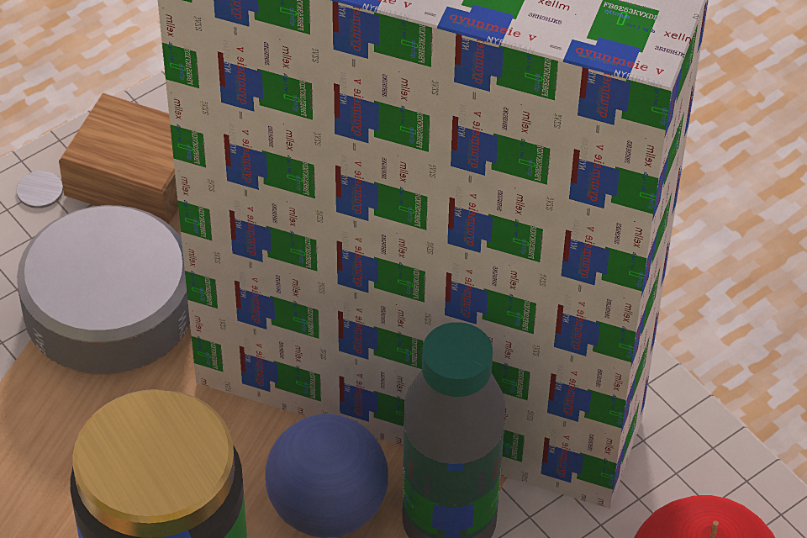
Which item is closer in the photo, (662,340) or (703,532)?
(703,532)

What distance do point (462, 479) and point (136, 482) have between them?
164 mm

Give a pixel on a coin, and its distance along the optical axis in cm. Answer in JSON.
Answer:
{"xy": [39, 189], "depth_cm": 123.2}

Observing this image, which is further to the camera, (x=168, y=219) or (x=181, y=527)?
(x=168, y=219)

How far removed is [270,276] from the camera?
3.507 ft

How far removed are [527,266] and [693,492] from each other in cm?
18.5

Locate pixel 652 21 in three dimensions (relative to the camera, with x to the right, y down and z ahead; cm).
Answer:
(9.5, -9.5, 90.9)

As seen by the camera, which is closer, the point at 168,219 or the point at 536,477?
the point at 536,477

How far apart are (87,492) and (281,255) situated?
0.16m

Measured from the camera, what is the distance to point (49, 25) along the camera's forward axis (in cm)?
217.0

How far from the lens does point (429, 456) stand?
1038 mm

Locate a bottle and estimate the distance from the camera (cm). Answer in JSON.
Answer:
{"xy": [453, 438], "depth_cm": 102.5}

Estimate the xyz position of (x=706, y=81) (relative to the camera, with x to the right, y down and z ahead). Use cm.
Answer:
(27.2, -16.9, 213.6)

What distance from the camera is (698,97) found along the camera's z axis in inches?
83.62

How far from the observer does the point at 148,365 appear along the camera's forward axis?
3.826 feet

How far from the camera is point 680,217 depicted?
2.04 m

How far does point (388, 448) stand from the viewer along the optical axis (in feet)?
3.73

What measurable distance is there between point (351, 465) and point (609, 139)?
0.745ft

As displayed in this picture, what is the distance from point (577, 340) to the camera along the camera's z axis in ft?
3.37
